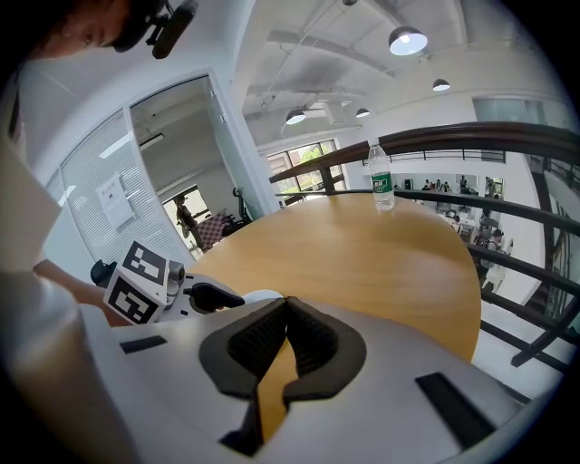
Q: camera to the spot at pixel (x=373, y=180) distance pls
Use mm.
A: About 374 millimeters.
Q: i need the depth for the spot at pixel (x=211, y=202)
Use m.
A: About 3.771 meters.
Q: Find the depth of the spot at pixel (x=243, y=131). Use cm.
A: About 113.7 centimeters.
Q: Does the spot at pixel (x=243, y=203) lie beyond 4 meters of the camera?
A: Nope.
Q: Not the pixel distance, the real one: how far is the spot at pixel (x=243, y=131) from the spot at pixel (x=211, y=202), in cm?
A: About 324.5 centimeters.
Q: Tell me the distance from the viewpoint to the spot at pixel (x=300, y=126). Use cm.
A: About 402.0 centimeters.
